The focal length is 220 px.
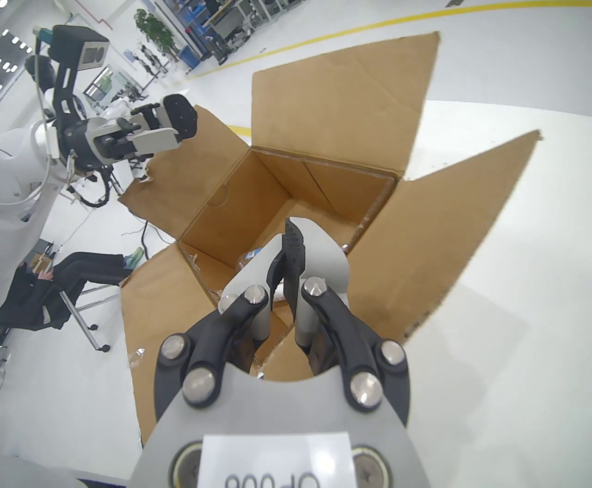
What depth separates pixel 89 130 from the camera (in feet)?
0.792

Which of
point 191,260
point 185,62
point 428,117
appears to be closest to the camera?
point 191,260

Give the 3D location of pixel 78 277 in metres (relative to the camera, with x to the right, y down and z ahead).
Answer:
(-1.485, 0.301, 1.504)

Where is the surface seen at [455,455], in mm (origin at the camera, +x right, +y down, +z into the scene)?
(177, 233, 205)

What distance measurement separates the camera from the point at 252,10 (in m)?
3.426

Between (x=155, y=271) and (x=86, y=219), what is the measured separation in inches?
174.12

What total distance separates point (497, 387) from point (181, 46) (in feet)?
19.095

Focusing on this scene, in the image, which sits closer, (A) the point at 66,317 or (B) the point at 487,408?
(B) the point at 487,408

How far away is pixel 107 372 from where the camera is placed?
1576mm

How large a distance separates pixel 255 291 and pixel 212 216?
37.2cm

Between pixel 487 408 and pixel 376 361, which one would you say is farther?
pixel 487 408

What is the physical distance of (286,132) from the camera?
33.8 cm

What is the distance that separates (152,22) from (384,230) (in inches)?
226.52

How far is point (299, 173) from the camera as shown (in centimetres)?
38.0

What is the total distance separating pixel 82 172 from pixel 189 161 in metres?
0.149

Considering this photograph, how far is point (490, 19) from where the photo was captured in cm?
121.1

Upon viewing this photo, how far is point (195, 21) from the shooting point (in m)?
3.490

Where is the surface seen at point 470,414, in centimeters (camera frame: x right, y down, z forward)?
(19.7, 19.4, 21.5)

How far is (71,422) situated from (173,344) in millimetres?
2619

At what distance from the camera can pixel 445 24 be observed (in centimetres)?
140.1

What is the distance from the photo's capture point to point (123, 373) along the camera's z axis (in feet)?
4.882

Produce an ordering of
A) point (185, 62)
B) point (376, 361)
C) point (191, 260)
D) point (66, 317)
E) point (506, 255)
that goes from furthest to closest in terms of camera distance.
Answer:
point (185, 62), point (66, 317), point (191, 260), point (506, 255), point (376, 361)

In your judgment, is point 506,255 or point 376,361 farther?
point 506,255
